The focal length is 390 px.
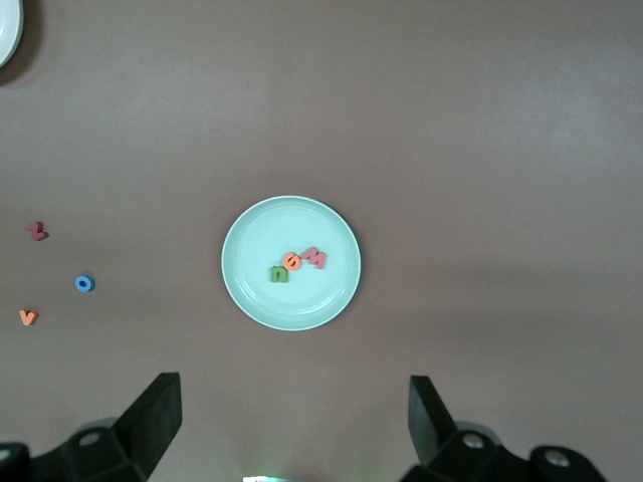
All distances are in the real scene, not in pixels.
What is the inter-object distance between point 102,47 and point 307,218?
1.207 ft

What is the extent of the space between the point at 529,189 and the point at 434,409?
0.51 meters

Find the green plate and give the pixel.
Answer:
(247,281)

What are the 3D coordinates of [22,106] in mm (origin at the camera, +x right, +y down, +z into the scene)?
(-432, -194, 552)

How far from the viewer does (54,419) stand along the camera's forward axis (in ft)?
2.15

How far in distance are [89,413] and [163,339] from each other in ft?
0.64

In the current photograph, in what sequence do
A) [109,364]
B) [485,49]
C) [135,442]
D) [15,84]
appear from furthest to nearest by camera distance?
1. [109,364]
2. [15,84]
3. [485,49]
4. [135,442]

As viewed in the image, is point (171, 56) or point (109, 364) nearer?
point (171, 56)

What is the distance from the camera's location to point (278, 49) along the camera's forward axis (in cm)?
52.2

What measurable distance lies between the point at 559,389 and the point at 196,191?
632 millimetres

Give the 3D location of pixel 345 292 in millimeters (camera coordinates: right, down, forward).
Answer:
(31, 73, 567)

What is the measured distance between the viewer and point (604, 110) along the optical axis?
0.52 metres

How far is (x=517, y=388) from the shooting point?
1.981 ft

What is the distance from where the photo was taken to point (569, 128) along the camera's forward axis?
1.724ft

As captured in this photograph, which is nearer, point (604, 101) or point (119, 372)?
point (604, 101)

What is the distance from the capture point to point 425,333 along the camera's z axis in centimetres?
59.3

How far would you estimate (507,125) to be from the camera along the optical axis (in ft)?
1.73

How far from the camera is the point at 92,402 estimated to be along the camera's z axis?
2.113 ft
